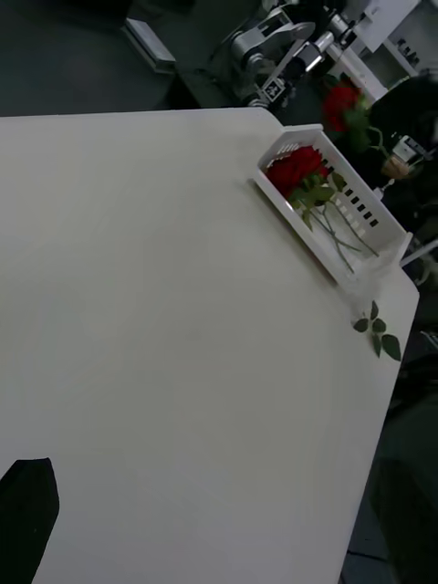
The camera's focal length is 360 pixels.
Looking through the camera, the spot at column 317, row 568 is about 16.3 inches away.
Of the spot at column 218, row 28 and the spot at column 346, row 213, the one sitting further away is the spot at column 218, row 28.
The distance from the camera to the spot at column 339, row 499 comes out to 19.1 inches.
